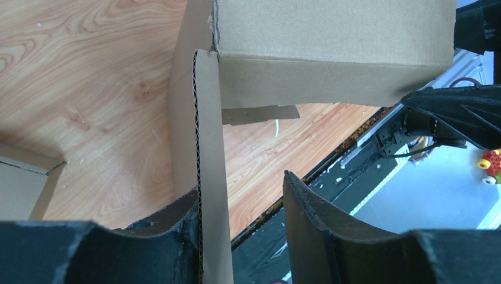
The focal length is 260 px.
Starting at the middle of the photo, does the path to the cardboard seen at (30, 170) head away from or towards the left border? Towards
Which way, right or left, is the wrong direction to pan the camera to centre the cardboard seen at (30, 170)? Right
